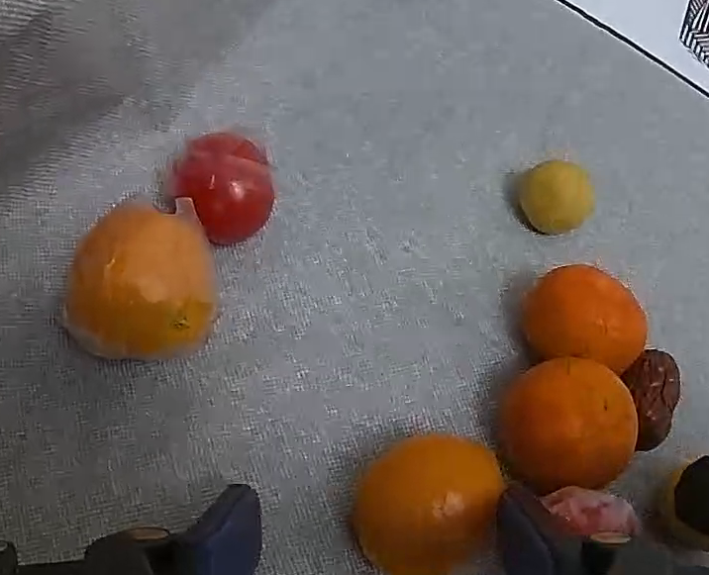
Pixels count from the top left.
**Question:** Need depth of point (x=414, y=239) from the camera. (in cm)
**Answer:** 23.6

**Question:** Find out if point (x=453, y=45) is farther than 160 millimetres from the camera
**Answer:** yes

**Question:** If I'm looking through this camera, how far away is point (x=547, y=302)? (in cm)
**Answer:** 21.1

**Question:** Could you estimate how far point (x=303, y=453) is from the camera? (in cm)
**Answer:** 18.7

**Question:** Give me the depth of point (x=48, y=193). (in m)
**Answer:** 0.205

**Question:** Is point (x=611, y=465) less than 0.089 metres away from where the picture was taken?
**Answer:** no

